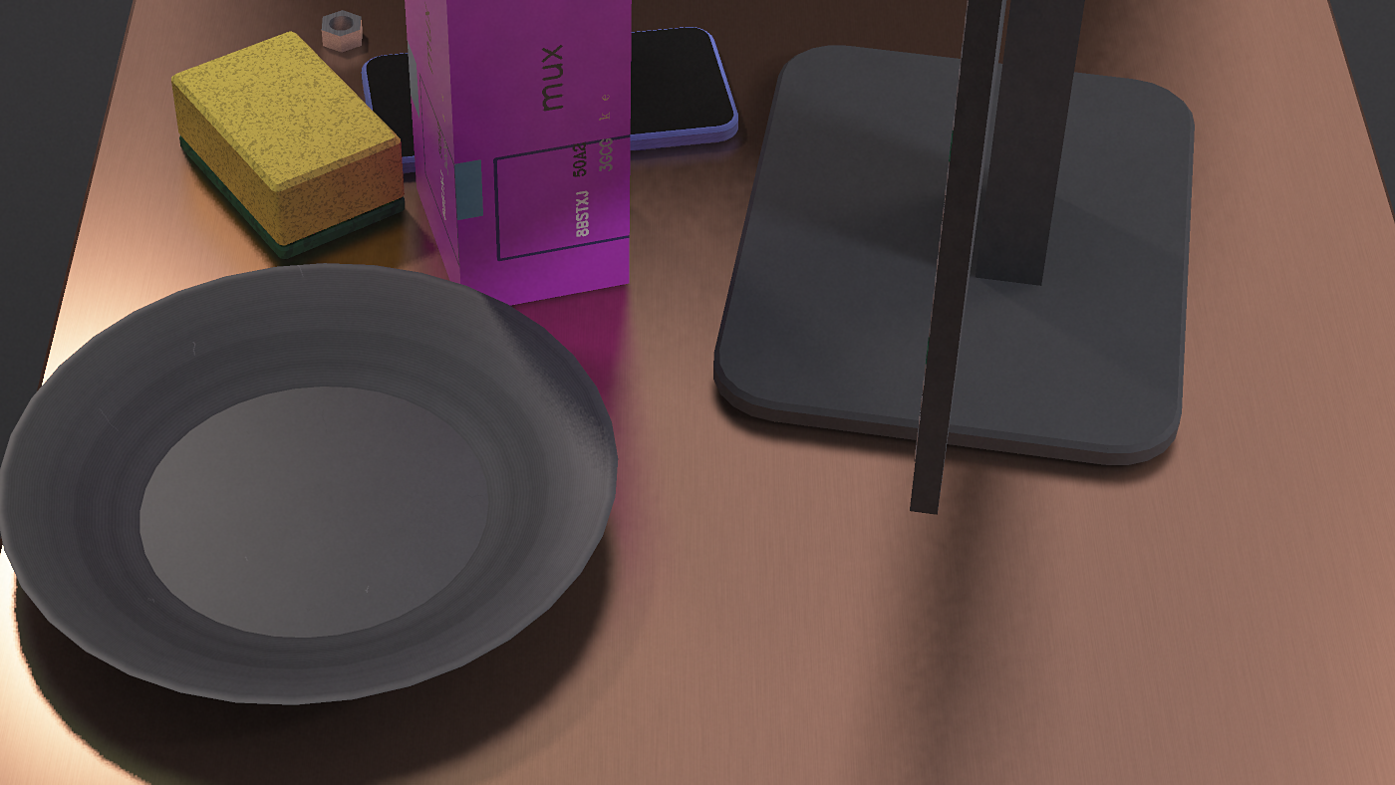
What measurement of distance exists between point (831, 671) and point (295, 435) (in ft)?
0.696

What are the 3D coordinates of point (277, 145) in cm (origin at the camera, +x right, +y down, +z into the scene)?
(-15.9, -9.3, 100.8)

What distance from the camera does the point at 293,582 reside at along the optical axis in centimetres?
89.2

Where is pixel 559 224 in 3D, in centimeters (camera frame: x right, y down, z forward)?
(-5.1, -6.2, 97.9)

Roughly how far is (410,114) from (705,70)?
0.405 ft

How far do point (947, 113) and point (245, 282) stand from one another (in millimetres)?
294

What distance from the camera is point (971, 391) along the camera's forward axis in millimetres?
958

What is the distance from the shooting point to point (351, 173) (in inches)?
39.68

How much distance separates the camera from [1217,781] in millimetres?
846

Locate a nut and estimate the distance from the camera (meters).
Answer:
[342, 31], 1.107 meters

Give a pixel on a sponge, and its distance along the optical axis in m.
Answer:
[289, 143], 1.009 m

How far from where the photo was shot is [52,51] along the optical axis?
6.937 ft

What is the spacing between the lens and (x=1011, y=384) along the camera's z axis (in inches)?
37.85

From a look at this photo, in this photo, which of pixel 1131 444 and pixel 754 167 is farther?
pixel 754 167

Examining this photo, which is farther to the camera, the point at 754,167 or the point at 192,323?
the point at 754,167

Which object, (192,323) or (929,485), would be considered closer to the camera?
(929,485)

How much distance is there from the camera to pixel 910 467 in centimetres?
94.4

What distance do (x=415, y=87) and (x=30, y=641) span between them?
0.849 ft

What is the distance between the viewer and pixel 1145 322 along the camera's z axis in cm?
98.7
